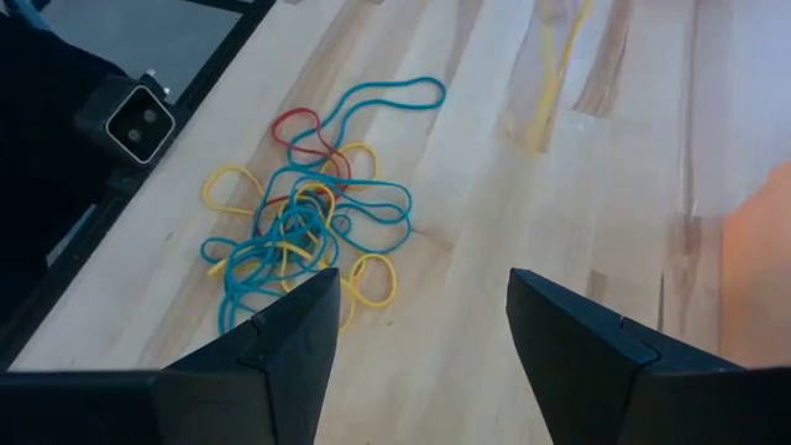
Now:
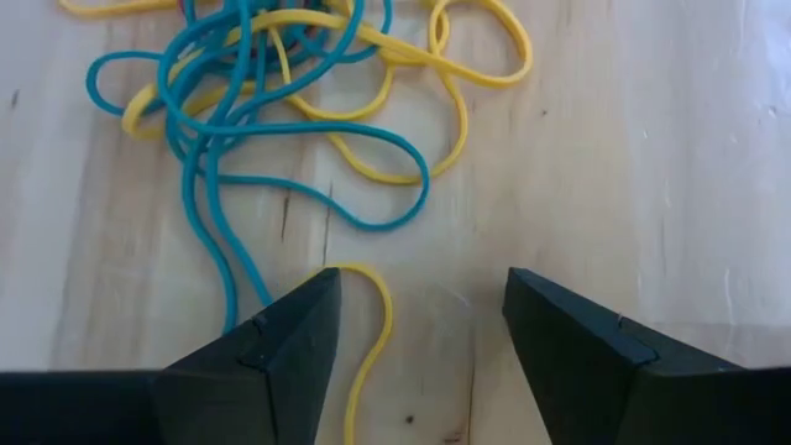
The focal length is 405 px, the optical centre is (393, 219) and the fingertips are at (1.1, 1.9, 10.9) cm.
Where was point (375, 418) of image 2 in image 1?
out of view
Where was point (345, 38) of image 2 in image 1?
[312, 263]
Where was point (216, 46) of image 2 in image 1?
[260, 246]
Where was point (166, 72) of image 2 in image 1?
[234, 253]
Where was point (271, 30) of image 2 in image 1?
[284, 248]
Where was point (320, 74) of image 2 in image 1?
[296, 277]
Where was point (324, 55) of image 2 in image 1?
[303, 266]
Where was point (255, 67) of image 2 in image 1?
[272, 260]
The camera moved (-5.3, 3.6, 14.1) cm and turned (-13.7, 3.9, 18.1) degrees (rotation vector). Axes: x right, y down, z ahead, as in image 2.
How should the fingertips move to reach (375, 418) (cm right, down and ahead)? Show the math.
Same point in image 1: out of view, so can't triangulate
Depth ~ 10.5 cm
Right of the camera = (x - centre x) * depth / focal length = (375 - 393) * 10.5 / 405 = -0.5 cm
Down from the camera = (y - centre y) * depth / focal length = (418 - 219) * 10.5 / 405 = 5.2 cm
Offset = (right, down, depth) - fingertips = (-0.5, 5.2, 10.5) - (1.1, 1.9, 10.9) = (-1.6, 3.3, -0.4) cm
Would closing now pinch that exact spot? no
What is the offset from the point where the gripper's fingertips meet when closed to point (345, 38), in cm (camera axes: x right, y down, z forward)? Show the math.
Same point in image 1: (312, 263)
Lens distortion: small
Without the rotation = (312, 263) rotated by (13.7, -3.9, -18.1) degrees = (286, 195)
Disparity in y = 195 - 38 = 157 px
Pixels from centre = 195 - 219 = -24 px
Depth = (focal length * move down - pixels from centre * move ahead) / disparity = (405 * 3.6 - (-24) * 14.1) / 157 = (1458 - (-338.4)) / 157 = 1796.4 / 157 = 11.4 cm
Right of the camera = (x - centre x) * depth / focal length = (345 - 393) * 11.4 / 405 = -1.4 cm
Down from the camera = (y - centre y) * depth / focal length = (38 - 219) * 11.4 / 405 = -5.1 cm
Offset = (right, down, depth) - fingertips = (-1.4, -5.1, 11.4) - (1.1, 1.9, 10.9) = (-2.5, -7.0, 0.5) cm
Would closing now pinch that exact spot? no
